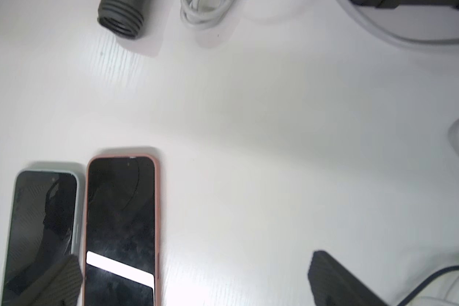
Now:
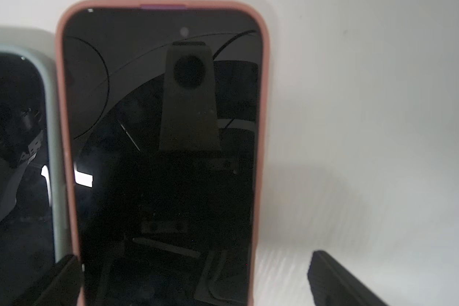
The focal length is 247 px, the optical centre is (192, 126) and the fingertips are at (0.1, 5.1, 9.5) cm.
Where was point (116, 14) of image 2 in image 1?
[106, 159]
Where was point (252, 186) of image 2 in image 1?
[153, 233]
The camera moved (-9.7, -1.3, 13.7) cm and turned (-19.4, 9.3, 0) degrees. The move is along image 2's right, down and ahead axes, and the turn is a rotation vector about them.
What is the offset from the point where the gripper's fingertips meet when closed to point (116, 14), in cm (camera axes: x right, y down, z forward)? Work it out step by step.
Same point in image 1: (106, 159)
Lens distortion: small
With the camera's turn undone = (106, 159) rotated by (19.4, -9.3, 0) degrees = (56, 74)
Parallax in x = 56 − 116 = -60 px
Pixels from centre = 56 − 192 = -136 px
Depth = (focal length × move right − pixels from centre × move ahead) ÷ parallax = (247 × (-9.7) − (-136) × 13.7) ÷ (-60) = (-2395.9 − (-1863.2)) ÷ (-60) = -532.7 ÷ (-60) = 8.9 cm
Right of the camera ≈ -2.8 cm
Down from the camera ≈ -3.8 cm
Offset = (right, down, depth) − fingertips = (-2.8, -3.8, 8.9) − (0.1, 5.1, 9.5) = (-2.9, -8.9, -0.6) cm
Between the fingers? no
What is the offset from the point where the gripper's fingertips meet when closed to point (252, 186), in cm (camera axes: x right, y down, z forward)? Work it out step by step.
Same point in image 1: (153, 233)
Lens distortion: small
With the camera's turn undone = (153, 233) rotated by (19.4, -9.3, 0) degrees = (115, 145)
Parallax in x = 115 − 252 = -137 px
Pixels from centre = 115 − 192 = -77 px
Depth = (focal length × move right − pixels from centre × move ahead) ÷ parallax = (247 × (-9.7) − (-77) × 13.7) ÷ (-137) = (-2395.9 − (-1054.9)) ÷ (-137) = -1341 ÷ (-137) = 9.8 cm
Right of the camera ≈ 2.4 cm
Down from the camera ≈ 2.2 cm
Offset = (right, down, depth) − fingertips = (2.4, 2.2, 9.8) − (0.1, 5.1, 9.5) = (2.3, -2.9, 0.3) cm
Between the fingers? no
